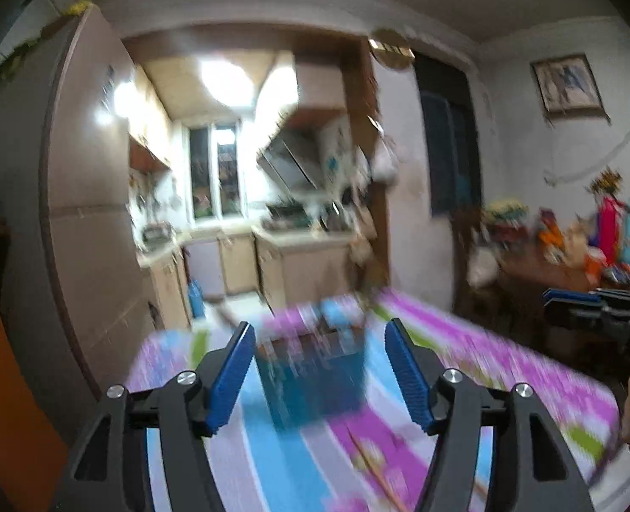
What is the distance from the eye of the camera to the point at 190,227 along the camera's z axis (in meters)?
3.054

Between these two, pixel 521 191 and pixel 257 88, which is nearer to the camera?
pixel 521 191

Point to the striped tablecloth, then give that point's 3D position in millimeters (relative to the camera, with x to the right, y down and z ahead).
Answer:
(510, 364), at (368, 202, 357)

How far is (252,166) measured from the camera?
10.531 ft

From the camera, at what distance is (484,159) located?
183.8cm

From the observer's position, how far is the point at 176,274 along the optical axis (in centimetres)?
197.0

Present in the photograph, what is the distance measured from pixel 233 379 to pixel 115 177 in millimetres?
1027

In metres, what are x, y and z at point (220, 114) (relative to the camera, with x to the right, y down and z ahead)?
(-1.232, -1.846, 2.886)

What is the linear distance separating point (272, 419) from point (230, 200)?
3.295 m

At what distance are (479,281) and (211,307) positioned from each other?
8.507ft

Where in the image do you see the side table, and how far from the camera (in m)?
[538,272], 0.766 m

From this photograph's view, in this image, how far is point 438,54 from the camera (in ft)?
4.843

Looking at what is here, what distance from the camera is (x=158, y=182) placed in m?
2.736

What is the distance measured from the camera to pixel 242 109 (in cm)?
284.7

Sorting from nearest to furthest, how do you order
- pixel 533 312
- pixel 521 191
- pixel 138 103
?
pixel 533 312 < pixel 138 103 < pixel 521 191

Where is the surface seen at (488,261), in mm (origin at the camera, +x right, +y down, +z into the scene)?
(1202, 28, 1527)

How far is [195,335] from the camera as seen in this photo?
62.1cm

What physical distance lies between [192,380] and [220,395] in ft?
0.034

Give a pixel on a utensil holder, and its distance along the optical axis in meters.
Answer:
(315, 376), 0.294 meters

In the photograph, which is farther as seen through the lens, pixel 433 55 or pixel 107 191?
pixel 433 55
